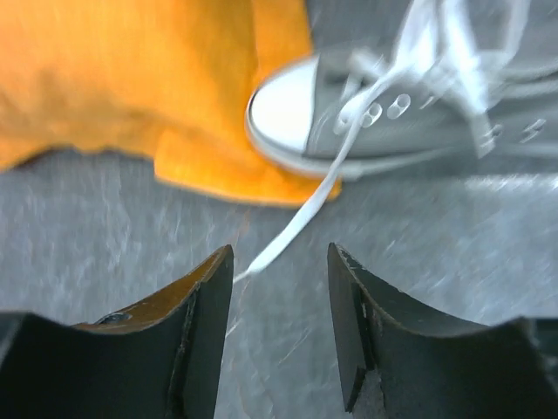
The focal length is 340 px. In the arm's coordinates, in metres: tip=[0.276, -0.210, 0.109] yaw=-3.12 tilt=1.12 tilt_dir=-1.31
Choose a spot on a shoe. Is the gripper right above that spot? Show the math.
Shoe: pixel (369, 106)
Where the gripper would land: (346, 261)
Error right in the picture ≈ 0.033 m
Error up in the picture ≈ 0.084 m
Picture right, in the arm's axes = (cos(yaw), sin(yaw)) = (cos(-3.12), sin(-3.12)) = (-1.000, -0.022)
Picture up, in the arm's axes = (-sin(yaw), cos(yaw)) = (0.022, -1.000)
Move = error right * picture right + error up * picture up = 0.033 * (-1.000, -0.022) + 0.084 * (0.022, -1.000) = (-0.031, -0.085) m
New position = tip + move = (0.276, -0.210) + (-0.031, -0.085) = (0.245, -0.295) m
Distance to move = sqrt((-0.031)^2 + (-0.085)^2) = 0.090 m
Lined up (within 0.02 m)? 0.090 >= 0.02, so no
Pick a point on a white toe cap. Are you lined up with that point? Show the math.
White toe cap: pixel (282, 109)
Where the gripper would land: (346, 261)
Error right in the picture ≈ -0.025 m
Error up in the picture ≈ 0.099 m
Picture right, in the arm's axes = (cos(yaw), sin(yaw)) = (cos(-3.12), sin(-3.12)) = (-1.000, -0.022)
Picture up, in the arm's axes = (-sin(yaw), cos(yaw)) = (0.022, -1.000)
Move = error right * picture right + error up * picture up = -0.025 * (-1.000, -0.022) + 0.099 * (0.022, -1.000) = (0.027, -0.098) m
New position = tip + move = (0.276, -0.210) + (0.027, -0.098) = (0.303, -0.308) m
Distance to move = sqrt(0.027^2 + (-0.098)^2) = 0.102 m
Lined up (within 0.02 m)? 0.102 >= 0.02, so no
